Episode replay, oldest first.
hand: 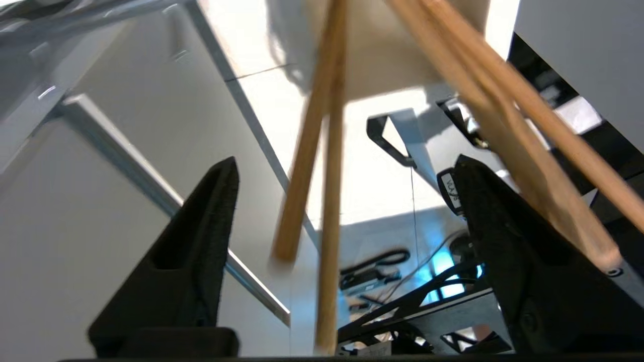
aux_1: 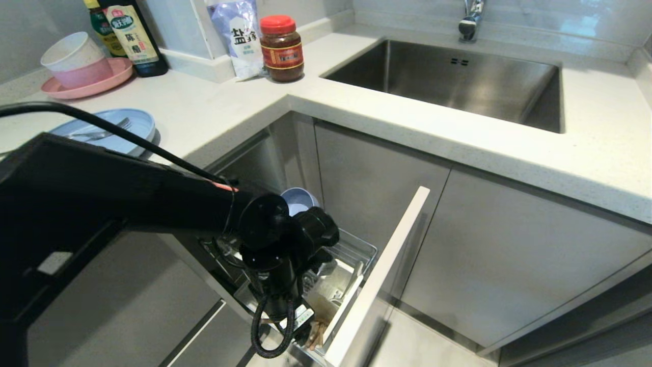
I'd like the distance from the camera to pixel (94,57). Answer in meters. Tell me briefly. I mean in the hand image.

Somewhere near 0.355 metres.

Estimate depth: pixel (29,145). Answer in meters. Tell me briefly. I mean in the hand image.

0.267 metres.

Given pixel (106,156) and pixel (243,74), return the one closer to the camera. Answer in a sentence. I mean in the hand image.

Pixel (106,156) is nearer.

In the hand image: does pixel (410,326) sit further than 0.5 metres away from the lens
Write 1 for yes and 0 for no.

0

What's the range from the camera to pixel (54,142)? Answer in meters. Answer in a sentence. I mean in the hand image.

That's 0.288 metres.

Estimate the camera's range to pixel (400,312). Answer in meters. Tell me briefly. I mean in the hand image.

Roughly 0.348 metres from the viewpoint.

